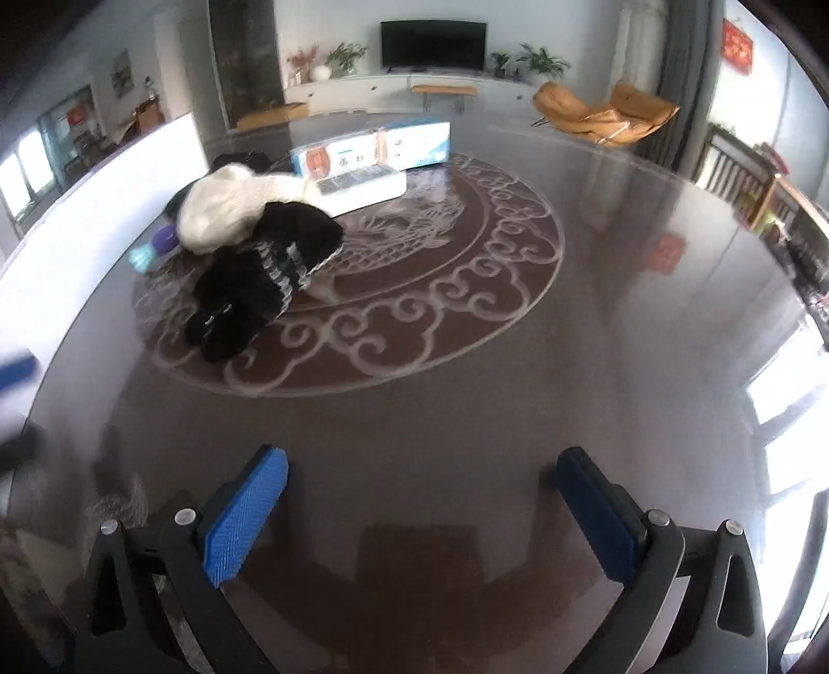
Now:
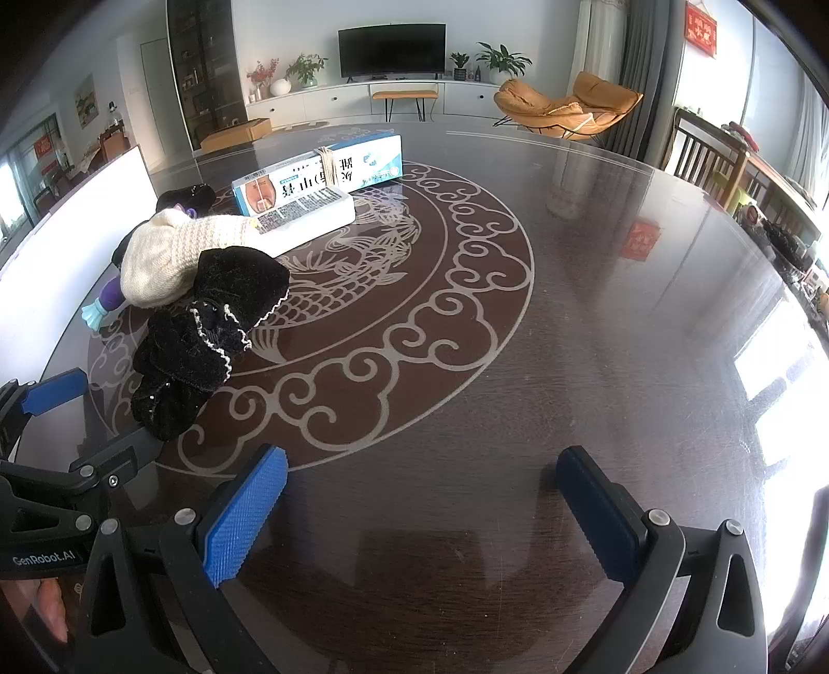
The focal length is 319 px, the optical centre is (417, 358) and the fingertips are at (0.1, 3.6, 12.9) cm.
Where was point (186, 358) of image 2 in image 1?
[251, 286]
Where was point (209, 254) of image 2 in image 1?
[271, 206]
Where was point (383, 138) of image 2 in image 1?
[433, 123]
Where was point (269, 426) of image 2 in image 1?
[320, 352]
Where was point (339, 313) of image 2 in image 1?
[389, 267]
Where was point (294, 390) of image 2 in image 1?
[345, 324]
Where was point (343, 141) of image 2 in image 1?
[396, 123]
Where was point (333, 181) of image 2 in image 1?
[385, 158]
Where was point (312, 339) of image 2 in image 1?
[364, 286]
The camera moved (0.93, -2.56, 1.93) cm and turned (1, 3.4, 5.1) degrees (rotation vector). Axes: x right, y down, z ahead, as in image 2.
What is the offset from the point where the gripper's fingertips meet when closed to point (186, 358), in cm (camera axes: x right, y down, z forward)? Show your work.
Same point in image 1: (251, 286)
Lens distortion: too large to triangulate
Depth by eye: about 10.4 cm
Right of the camera: about -9.3 cm
Down from the camera: about 0.0 cm
Offset = (right, down, depth) - fingertips = (-9.3, 0.0, 10.4) - (0.1, 3.6, 12.9) = (-9.4, -3.6, -2.5) cm
Between the fingers? no
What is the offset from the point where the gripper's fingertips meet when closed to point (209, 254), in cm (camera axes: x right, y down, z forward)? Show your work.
Same point in image 1: (271, 206)
Lens distortion: too large to triangulate
Depth by eye: about 12.6 cm
Right of the camera: about -10.2 cm
Down from the camera: about -5.1 cm
Offset = (right, down, depth) - fingertips = (-10.2, -5.1, 12.6) - (0.1, 3.6, 12.9) = (-10.3, -8.7, -0.3) cm
Between the fingers? no
